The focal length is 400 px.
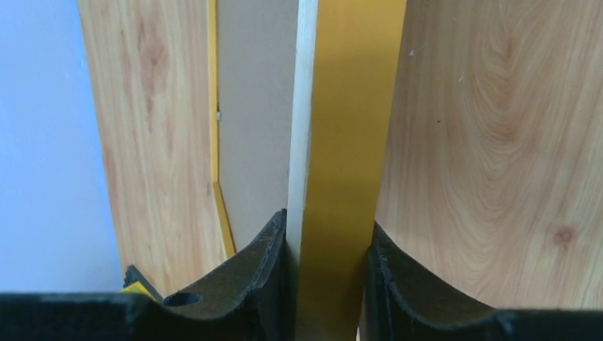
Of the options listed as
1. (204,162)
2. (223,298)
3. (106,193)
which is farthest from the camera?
(106,193)

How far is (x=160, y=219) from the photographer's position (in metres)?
0.560

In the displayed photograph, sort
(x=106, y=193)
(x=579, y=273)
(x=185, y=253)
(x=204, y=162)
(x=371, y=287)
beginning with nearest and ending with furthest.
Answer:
1. (x=371, y=287)
2. (x=579, y=273)
3. (x=204, y=162)
4. (x=185, y=253)
5. (x=106, y=193)

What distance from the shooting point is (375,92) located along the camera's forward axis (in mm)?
89

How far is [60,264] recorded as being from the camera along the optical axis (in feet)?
1.986

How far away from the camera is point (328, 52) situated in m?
0.085

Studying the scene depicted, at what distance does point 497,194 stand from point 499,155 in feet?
0.094

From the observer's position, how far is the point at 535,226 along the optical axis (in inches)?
10.37

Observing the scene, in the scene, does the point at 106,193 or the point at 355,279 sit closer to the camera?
the point at 355,279

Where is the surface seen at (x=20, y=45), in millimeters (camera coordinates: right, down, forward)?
(-341, -152, 507)

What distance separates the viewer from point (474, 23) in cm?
25.3

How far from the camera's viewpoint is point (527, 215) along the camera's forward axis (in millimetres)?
264

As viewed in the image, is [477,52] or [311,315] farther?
[477,52]

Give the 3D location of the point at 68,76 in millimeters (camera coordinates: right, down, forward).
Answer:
(-312, -126, 558)

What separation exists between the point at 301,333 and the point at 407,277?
3.9cm

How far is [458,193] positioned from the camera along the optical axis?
29.1 centimetres

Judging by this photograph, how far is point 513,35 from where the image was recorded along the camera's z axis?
0.790 feet

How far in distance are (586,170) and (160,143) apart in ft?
1.460

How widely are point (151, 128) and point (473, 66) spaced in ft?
1.284

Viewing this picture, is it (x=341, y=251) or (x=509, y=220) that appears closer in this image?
(x=341, y=251)

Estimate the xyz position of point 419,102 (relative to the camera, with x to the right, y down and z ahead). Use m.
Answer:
(0.087, -0.050, 0.290)

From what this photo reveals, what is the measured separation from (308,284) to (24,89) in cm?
55.7

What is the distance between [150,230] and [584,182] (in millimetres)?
527
